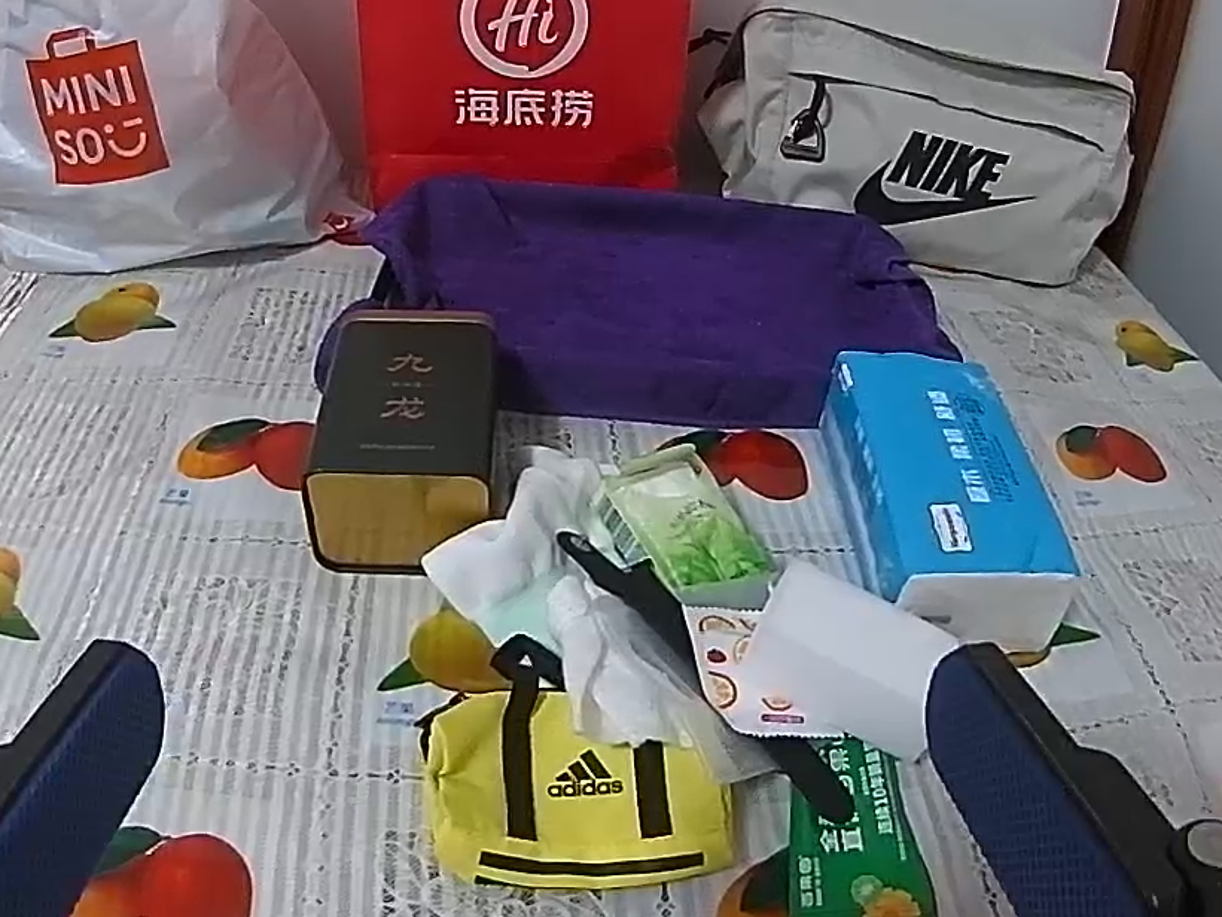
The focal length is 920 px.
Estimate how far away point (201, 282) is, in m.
0.587
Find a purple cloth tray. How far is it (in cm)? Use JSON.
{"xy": [654, 294], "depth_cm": 59.1}
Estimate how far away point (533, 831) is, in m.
0.286
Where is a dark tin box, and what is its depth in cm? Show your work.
Pixel: (404, 438)
Opposite edges: (311, 438), (494, 447)
Size in pixels = √((494 - 311)² + (447 - 438)²) = 183 px
Real size ≈ 7.8 cm
Depth = focal length · real size / size in pixels = 920 · 7.8 / 183 = 39.2 cm
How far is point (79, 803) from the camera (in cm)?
8.1
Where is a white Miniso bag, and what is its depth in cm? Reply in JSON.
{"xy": [118, 55], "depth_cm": 47.5}
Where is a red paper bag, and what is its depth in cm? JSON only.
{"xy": [523, 11], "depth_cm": 57.3}
